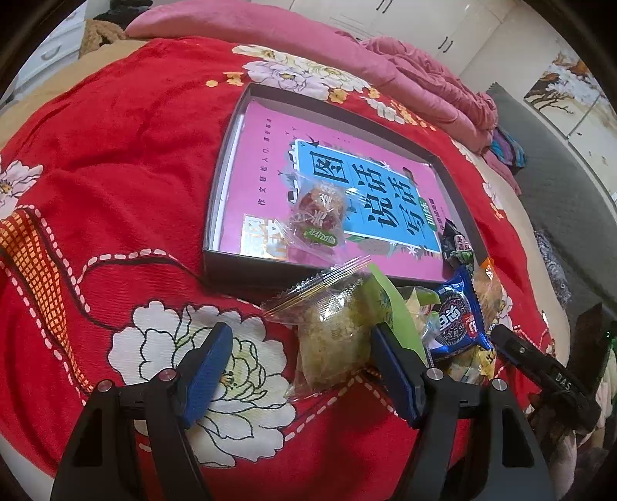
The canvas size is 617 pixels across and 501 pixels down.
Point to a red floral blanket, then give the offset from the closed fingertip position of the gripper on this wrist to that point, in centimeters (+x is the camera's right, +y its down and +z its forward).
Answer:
(127, 161), offset (-15.2, -12.3, 1.8)

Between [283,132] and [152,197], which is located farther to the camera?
[283,132]

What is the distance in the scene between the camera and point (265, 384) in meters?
0.115

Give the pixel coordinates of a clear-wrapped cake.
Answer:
(332,331)

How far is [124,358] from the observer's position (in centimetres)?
8.3

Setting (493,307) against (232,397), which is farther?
(493,307)

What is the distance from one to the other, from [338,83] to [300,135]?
0.884 feet

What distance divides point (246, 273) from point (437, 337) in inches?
5.32

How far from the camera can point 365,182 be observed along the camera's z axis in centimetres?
23.3

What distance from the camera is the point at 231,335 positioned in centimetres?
11.1

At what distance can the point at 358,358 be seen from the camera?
0.377ft

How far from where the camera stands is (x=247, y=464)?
88mm

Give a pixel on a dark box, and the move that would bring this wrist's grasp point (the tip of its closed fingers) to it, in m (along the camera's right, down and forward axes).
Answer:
[246,265], offset (-0.029, -0.034, -0.012)

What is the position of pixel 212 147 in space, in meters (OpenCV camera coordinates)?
(-0.079, -0.100, 0.177)

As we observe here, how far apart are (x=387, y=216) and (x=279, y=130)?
0.470 feet

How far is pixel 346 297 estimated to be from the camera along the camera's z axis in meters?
0.119

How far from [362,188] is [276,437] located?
0.731 ft

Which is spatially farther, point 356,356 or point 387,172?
point 387,172

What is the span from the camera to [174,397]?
0.062 meters

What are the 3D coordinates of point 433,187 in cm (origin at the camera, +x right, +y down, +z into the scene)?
(19.0, -11.2, 29.9)
